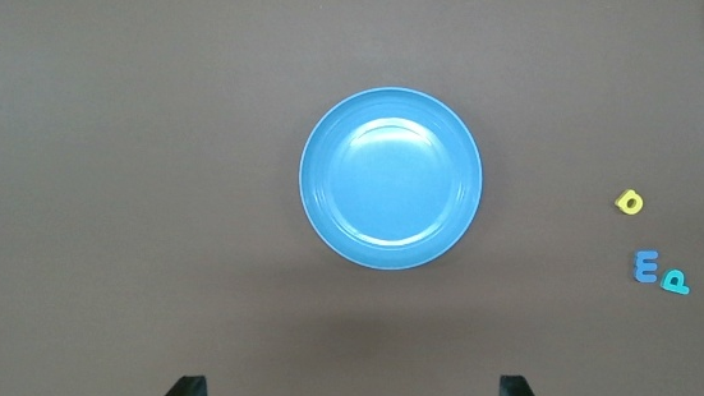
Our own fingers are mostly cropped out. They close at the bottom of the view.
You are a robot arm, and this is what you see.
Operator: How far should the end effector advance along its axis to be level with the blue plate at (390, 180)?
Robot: Around 39.7cm forward.
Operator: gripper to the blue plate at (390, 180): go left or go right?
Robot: My answer: right.
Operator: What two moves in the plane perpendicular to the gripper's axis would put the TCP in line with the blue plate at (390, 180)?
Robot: It's 1.4cm right and 4.9cm up in the gripper's frame.
